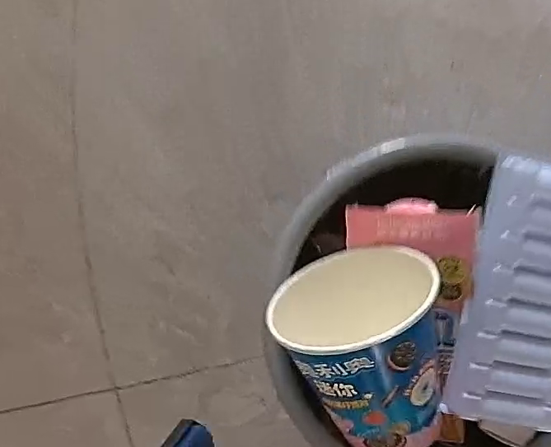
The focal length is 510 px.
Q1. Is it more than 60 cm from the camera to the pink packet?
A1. No.

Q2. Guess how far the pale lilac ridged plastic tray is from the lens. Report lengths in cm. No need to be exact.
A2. 24

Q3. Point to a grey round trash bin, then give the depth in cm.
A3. column 298, row 219, 32 cm

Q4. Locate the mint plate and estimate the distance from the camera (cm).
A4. Not in this picture.

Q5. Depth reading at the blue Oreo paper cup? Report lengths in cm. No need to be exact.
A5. 22

